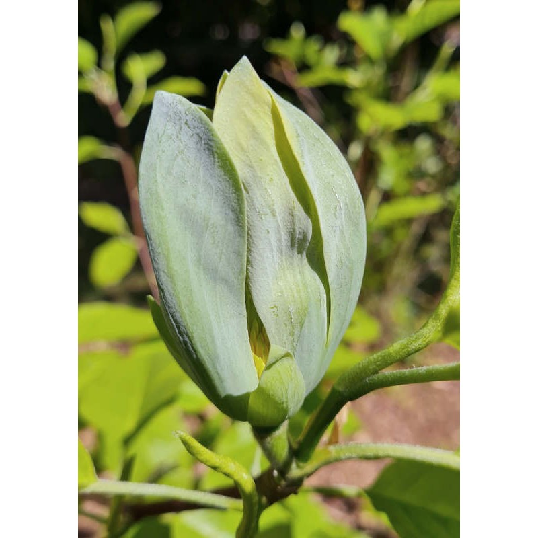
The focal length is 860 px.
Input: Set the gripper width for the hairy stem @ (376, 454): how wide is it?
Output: Around 0.3 cm, I'd say.
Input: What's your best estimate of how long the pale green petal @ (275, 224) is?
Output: around 6.0 cm
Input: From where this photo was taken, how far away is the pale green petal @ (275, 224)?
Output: The camera is 15.4 cm from the pale green petal @ (275, 224).
